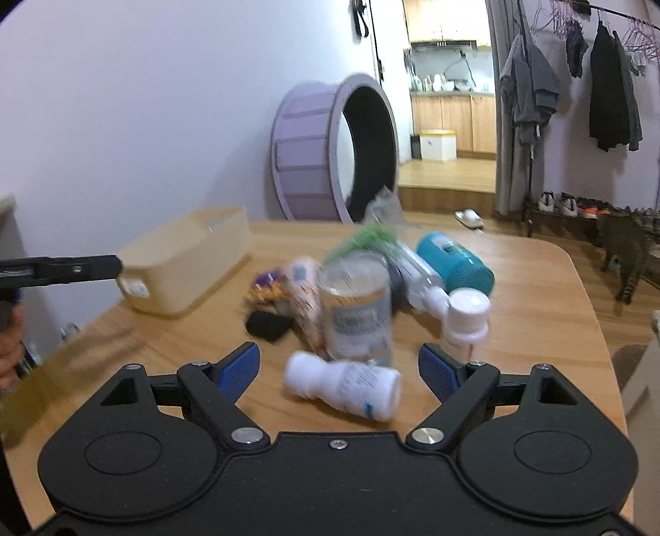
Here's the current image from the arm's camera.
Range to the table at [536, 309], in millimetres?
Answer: 256 millimetres
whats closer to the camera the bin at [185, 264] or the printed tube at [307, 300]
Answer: the printed tube
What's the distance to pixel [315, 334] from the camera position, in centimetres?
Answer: 24.6 centimetres
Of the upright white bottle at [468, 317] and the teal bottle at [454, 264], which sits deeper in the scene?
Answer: the teal bottle
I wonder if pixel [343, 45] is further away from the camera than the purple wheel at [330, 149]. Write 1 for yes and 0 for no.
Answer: 1
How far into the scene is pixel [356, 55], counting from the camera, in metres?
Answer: 1.847 metres
